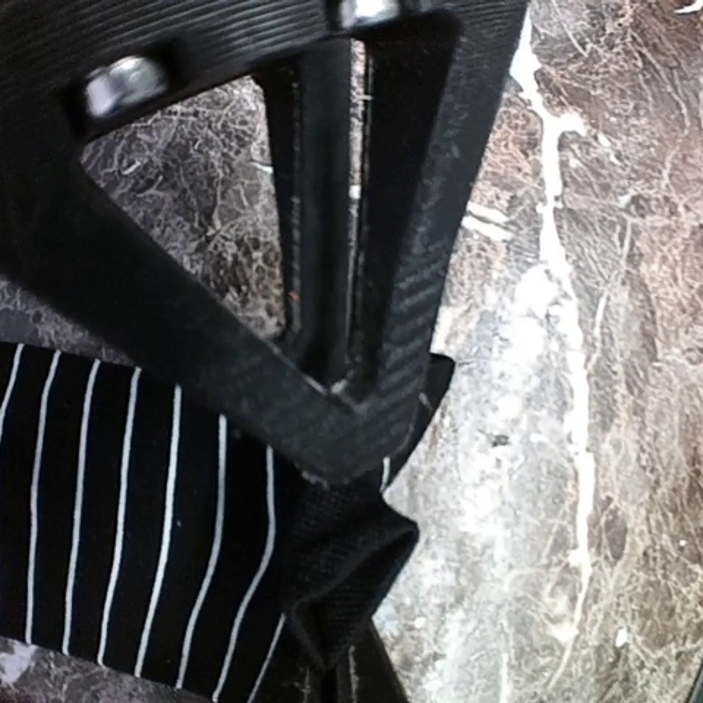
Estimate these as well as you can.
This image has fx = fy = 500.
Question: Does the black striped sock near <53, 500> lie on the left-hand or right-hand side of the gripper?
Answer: left

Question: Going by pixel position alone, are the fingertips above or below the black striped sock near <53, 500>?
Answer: below

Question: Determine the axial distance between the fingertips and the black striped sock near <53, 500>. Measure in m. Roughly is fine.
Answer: 0.02 m

